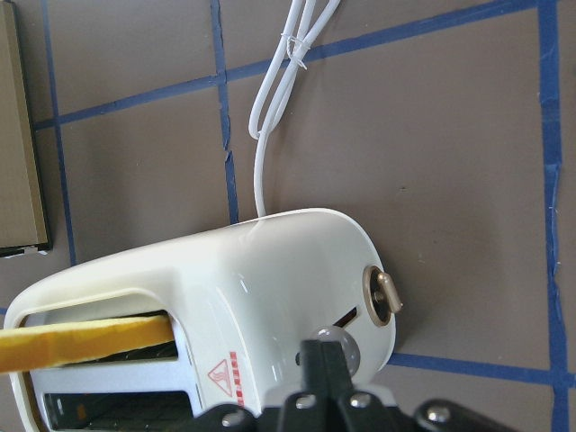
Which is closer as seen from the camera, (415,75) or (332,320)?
(332,320)

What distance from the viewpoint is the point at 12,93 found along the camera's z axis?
0.487m

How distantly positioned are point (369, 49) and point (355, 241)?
140 millimetres

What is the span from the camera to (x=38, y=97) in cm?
49.8

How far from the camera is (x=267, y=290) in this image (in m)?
0.195

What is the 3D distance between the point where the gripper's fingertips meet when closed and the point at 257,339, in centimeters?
3.5

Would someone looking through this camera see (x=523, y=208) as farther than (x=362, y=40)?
No

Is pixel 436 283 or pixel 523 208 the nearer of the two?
pixel 523 208

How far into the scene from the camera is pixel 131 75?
1.382ft

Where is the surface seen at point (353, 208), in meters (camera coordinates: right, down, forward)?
(0.049, -0.006, 0.323)

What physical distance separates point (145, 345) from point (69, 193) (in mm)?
353

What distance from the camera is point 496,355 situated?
0.284m

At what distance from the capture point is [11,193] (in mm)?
482

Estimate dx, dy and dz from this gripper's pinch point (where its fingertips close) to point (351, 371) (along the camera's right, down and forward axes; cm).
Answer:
(1.4, 0.8, 1.6)

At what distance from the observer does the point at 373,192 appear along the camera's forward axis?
12.36 inches

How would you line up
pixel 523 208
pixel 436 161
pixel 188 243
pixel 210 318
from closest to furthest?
pixel 210 318
pixel 188 243
pixel 523 208
pixel 436 161

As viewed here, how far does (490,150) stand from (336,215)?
11.2 centimetres

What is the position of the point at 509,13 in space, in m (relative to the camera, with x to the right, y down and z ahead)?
(0.138, -0.127, 0.261)

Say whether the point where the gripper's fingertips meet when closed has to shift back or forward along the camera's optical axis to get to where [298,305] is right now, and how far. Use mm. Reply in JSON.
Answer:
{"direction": "forward", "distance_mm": 42}

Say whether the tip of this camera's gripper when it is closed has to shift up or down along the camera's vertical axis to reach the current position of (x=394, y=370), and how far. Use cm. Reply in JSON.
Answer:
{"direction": "down", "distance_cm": 6.0}

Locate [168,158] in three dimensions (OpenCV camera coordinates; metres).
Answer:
(-0.118, -0.056, 0.408)

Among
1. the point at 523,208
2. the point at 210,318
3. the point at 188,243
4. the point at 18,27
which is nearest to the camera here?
the point at 210,318

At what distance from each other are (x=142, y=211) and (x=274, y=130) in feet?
0.574

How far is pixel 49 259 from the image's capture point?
51.8cm

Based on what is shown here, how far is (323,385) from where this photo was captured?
12.5cm

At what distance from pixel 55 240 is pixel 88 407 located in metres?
0.280

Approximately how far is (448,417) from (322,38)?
0.287 m
